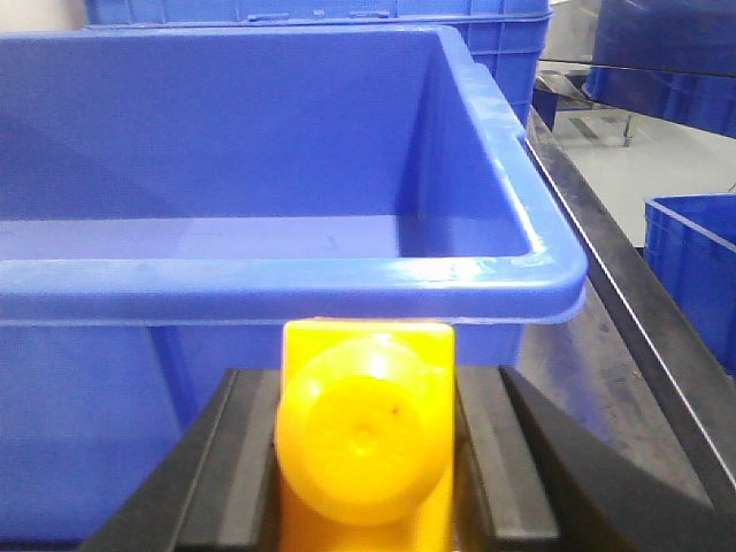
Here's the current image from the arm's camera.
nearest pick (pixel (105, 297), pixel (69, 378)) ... pixel (105, 297)
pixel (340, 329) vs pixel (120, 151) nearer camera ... pixel (340, 329)
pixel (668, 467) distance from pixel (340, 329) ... 29.6 cm
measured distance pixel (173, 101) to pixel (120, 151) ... 7.1 cm
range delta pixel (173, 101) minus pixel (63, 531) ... 23.2 cm
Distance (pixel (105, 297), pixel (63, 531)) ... 14.8 cm
